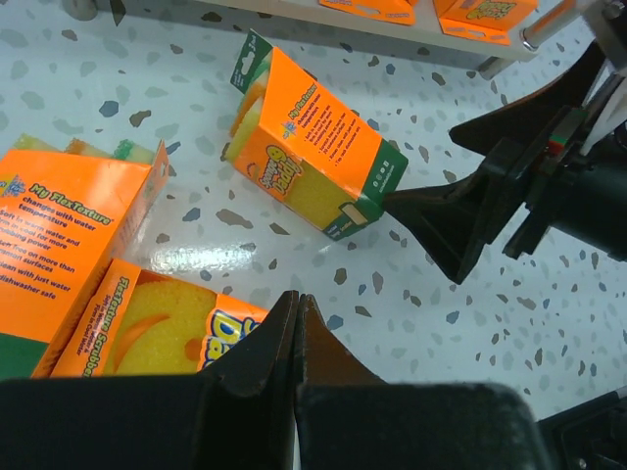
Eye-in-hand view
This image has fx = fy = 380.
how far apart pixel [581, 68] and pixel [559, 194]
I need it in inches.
4 in
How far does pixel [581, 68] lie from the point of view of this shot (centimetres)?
22 cm
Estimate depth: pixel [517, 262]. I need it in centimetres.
44 cm
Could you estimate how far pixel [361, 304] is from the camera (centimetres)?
35 cm
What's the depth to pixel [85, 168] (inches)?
8 in
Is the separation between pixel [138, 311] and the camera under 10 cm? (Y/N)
N
